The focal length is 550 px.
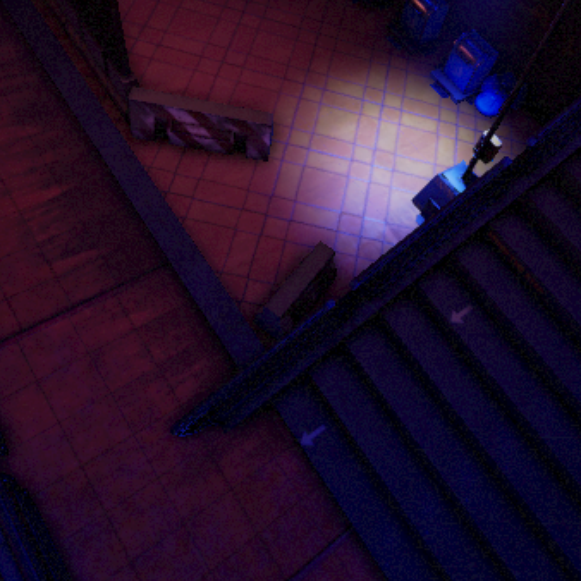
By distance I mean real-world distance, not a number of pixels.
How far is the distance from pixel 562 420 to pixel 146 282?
6719mm

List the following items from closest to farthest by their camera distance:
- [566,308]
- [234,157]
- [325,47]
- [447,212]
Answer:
[447,212] < [566,308] < [234,157] < [325,47]

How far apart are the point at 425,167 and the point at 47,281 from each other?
712 centimetres

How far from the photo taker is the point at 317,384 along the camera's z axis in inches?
334

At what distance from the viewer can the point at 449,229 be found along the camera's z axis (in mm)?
7498

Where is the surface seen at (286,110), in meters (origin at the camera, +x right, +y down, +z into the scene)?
(-0.06, -3.78, 11.38)

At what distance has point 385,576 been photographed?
25.8ft

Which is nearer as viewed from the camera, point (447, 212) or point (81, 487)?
point (447, 212)

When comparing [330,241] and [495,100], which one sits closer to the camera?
[330,241]

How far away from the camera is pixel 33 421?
853 cm

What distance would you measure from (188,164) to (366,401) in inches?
216

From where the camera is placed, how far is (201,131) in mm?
10374

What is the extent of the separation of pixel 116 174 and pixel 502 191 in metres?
6.68

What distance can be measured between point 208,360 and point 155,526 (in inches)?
90.6

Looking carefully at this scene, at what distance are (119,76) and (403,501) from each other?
329 inches

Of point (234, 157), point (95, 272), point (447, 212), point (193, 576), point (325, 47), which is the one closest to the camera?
point (447, 212)

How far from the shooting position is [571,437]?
726cm

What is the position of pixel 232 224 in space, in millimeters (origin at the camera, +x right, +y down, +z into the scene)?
(-963, -1219, 10089)

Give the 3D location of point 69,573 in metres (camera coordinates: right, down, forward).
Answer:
(-2.59, 3.40, 7.81)

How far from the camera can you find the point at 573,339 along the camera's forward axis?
7451 millimetres

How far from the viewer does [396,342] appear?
27.2 ft

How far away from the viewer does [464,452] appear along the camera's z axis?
7.83 m

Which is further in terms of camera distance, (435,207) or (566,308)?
(435,207)
